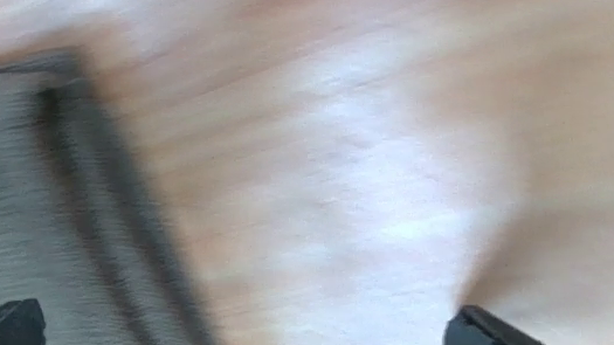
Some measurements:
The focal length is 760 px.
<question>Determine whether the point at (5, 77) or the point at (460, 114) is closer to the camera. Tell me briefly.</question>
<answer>The point at (460, 114) sits closer.</answer>
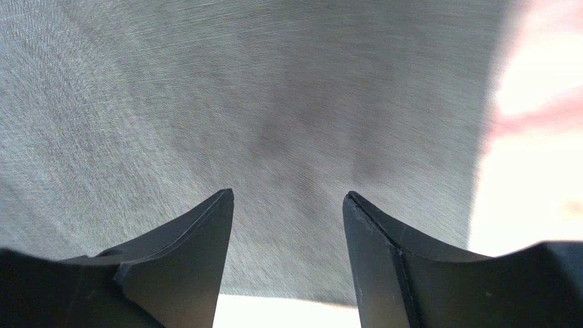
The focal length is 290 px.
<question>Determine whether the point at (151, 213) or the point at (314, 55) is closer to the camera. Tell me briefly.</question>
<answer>The point at (314, 55) sits closer.</answer>
